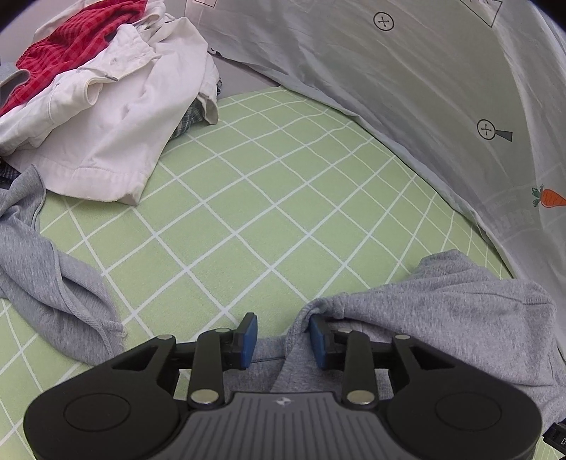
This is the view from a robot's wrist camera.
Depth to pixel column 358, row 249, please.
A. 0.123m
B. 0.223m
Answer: B
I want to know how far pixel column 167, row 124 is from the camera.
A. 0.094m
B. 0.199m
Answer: B
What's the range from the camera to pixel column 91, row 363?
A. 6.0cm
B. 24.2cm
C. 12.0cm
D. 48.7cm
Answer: C
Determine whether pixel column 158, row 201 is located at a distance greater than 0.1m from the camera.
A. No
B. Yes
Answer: B
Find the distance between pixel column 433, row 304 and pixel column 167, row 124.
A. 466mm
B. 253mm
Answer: B
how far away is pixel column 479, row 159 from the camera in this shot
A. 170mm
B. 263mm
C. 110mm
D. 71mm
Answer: B
